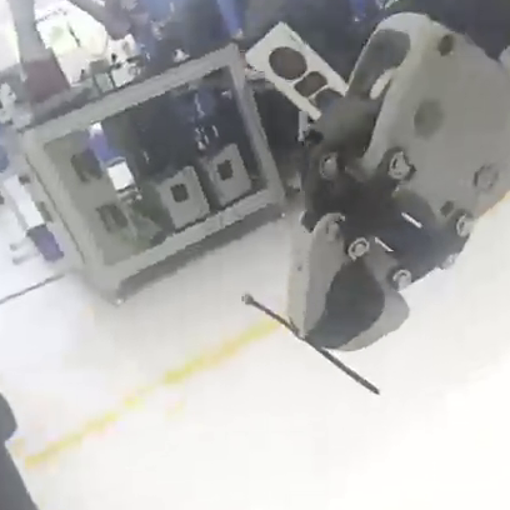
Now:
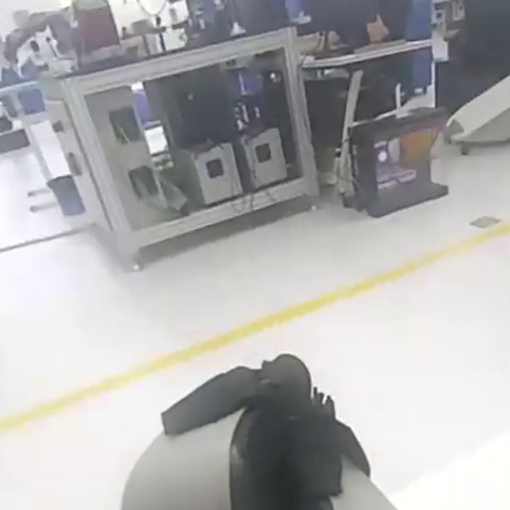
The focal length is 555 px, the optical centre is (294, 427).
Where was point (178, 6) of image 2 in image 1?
[127, 42]
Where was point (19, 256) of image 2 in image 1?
[8, 309]
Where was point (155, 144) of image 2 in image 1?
[120, 179]
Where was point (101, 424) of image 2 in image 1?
[102, 457]
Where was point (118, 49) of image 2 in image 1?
[68, 95]
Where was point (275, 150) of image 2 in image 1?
[237, 165]
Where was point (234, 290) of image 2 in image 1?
[215, 308]
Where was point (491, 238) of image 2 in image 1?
hidden
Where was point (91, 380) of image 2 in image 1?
[88, 417]
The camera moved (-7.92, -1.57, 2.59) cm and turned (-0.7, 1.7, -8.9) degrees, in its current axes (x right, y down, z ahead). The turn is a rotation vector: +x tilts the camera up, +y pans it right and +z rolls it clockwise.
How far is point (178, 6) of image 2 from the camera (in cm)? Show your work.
In image 1: (127, 42)
Lens distortion: small
Without the rotation = (127, 42) rotated by (0.7, -1.7, 8.9) degrees = (171, 6)
Parallax in x = 171 − 178 = -7 px, too small to triangulate
Depth ≈ 327.6 cm
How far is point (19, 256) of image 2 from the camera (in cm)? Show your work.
In image 1: (8, 309)
Lens distortion: small
Without the rotation = (8, 309) rotated by (0.7, -1.7, 8.9) degrees = (9, 255)
Parallax in x = 9 − 19 = -10 px
Pixels from centre = 9 − 294 = -285 px
Depth = (focal length × move right − pixels from centre × move ahead) / parallax = (555 × (-7.92) − (-285) × 2.59) / (-10) = (-4395.6 − (-738.15)) / (-10) = -3657.45 / (-10) = 365.7 cm
